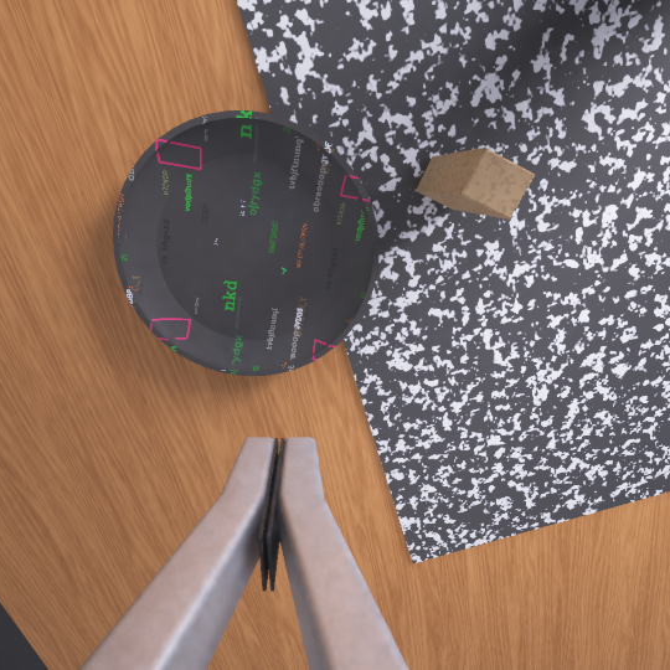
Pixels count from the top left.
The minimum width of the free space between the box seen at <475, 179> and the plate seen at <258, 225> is 2.8 cm.
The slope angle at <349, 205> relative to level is 34 deg.
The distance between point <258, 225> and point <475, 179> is 11.7 cm.
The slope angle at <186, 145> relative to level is 37 deg.
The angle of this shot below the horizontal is 69 deg.
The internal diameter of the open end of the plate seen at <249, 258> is 13.7 cm.
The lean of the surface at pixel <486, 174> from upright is 90 deg.
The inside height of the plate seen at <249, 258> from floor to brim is 1.2 cm.
